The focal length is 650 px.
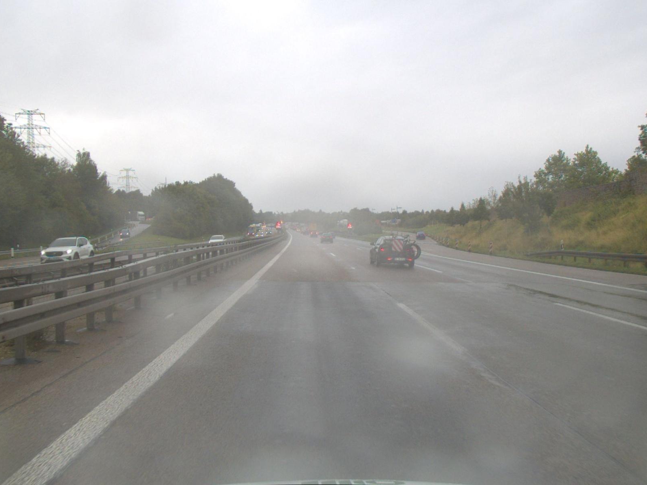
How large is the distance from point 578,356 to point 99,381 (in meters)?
5.56

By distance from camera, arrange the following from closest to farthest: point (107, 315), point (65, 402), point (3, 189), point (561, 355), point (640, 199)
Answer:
1. point (65, 402)
2. point (561, 355)
3. point (107, 315)
4. point (640, 199)
5. point (3, 189)

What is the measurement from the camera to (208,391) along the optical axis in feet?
20.3

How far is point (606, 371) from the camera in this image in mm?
7093

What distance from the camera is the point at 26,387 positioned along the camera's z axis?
21.5 ft

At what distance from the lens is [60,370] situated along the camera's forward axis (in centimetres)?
733

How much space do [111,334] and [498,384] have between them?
5.96 m

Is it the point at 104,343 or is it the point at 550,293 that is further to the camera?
the point at 550,293

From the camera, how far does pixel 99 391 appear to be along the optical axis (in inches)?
243

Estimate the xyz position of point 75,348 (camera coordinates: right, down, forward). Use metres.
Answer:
(-3.28, 1.34, 8.61)

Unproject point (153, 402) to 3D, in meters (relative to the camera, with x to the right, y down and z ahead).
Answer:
(-1.52, 1.37, 5.84)

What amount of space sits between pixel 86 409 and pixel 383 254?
2468 cm

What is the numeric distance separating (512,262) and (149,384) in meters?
27.3

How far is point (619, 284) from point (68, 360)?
638 inches

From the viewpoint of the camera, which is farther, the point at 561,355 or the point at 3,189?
the point at 3,189

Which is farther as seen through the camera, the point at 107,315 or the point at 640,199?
the point at 640,199

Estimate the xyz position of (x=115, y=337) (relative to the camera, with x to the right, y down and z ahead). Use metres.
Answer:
(-3.06, 1.33, 9.60)

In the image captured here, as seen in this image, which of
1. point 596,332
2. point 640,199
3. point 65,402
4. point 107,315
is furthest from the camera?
point 640,199

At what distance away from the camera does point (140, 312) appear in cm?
1233

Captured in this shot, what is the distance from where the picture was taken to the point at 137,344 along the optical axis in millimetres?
8875

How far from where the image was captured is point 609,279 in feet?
68.9

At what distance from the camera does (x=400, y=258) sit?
1211 inches

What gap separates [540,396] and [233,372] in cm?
310
